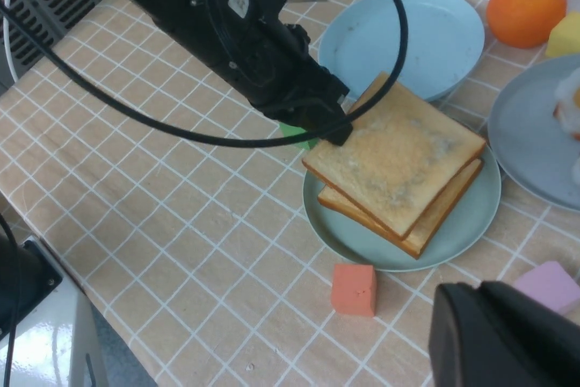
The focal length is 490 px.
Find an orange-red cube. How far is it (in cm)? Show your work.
Pixel: (354, 286)
Edge pixels: (352, 314), (355, 264)
Size in pixels = √((355 - 352)² + (314 - 264)²) = 50 px
Physical size ≈ 4.4 cm
Depth = focal length × physical size / size in pixels = 490 × 4.4 / 50 = 43.1 cm
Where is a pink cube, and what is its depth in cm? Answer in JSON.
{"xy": [547, 284], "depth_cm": 38.0}
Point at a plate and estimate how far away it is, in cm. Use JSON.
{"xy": [537, 151], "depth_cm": 47.1}
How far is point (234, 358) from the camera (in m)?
0.451
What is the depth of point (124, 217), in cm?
57.1
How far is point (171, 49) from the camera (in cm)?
70.8
